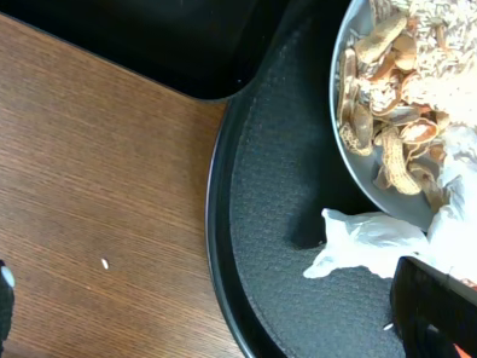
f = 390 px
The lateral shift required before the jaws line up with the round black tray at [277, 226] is 4.6 centimeters to the right.
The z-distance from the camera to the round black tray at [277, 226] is 24.5 centimeters.
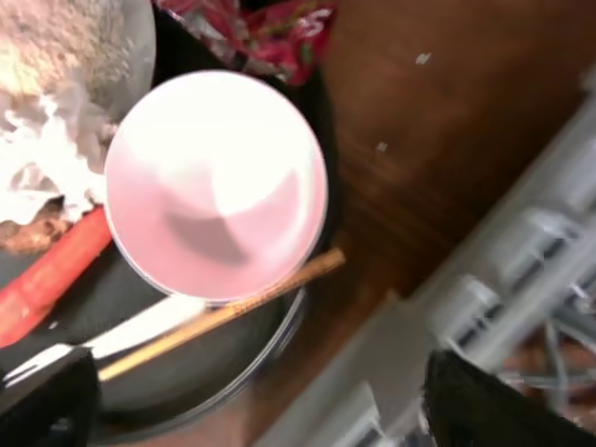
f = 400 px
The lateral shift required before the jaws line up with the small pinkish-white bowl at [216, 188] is 2.8 centimeters to the left.
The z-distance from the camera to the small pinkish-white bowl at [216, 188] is 24.1 centimeters.
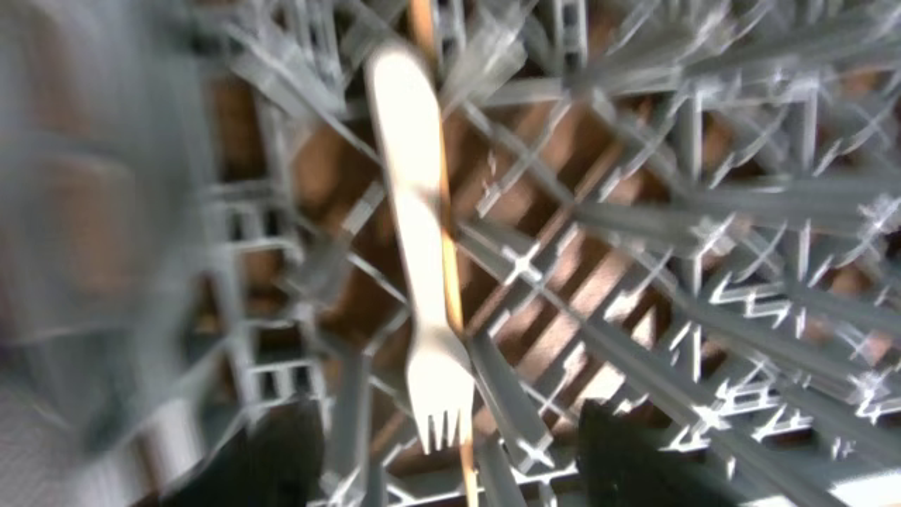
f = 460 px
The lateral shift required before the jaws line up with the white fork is 1.1 centimeters to the left.
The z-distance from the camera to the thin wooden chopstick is 18.2 centimeters.
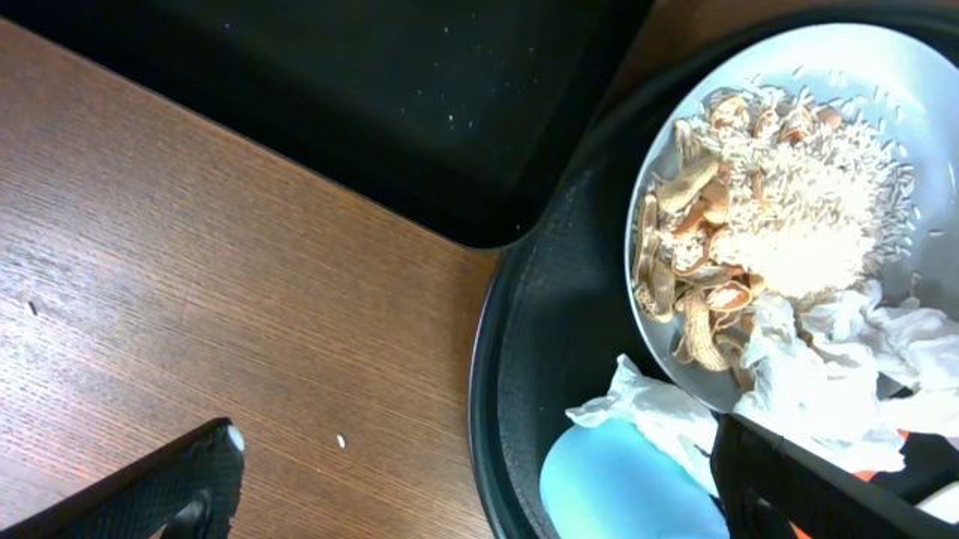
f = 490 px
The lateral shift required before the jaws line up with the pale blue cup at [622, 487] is 6.1 centimeters to the right.
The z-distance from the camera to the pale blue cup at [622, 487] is 20.6 centimeters.
